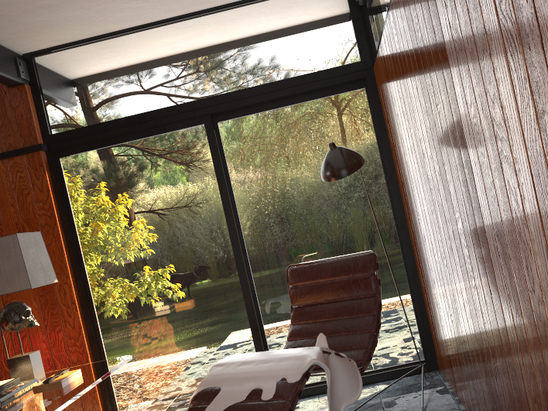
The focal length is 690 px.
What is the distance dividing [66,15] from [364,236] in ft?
7.33

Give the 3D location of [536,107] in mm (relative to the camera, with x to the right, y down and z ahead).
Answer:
(519, -192, 1350)

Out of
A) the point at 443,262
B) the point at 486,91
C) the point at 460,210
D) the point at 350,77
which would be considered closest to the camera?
the point at 486,91

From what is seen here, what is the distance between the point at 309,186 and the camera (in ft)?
14.6

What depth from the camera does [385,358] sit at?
14.5 feet

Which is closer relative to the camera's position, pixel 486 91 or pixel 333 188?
pixel 486 91

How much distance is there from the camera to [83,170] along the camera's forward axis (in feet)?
14.9

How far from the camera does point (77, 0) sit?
3.87 m

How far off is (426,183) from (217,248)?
1.78m

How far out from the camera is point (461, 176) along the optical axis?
7.40 feet

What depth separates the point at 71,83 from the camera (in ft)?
14.9

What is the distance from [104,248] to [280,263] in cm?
116

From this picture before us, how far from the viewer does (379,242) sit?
441 centimetres

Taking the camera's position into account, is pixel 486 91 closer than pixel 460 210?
Yes

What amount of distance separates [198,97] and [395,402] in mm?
2255

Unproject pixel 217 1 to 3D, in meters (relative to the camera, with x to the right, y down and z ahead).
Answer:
(-0.35, -1.27, 4.38)

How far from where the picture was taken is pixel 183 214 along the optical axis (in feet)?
14.7

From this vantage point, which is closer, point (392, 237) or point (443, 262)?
point (443, 262)

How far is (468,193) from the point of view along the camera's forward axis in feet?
7.21

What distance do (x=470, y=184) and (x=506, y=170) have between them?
0.47 metres

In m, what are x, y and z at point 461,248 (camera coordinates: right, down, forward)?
(0.70, 0.16, 2.55)

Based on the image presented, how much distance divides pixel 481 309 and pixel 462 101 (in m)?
0.80

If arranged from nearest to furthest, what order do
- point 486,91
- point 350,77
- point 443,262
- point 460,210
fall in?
point 486,91 < point 460,210 < point 443,262 < point 350,77
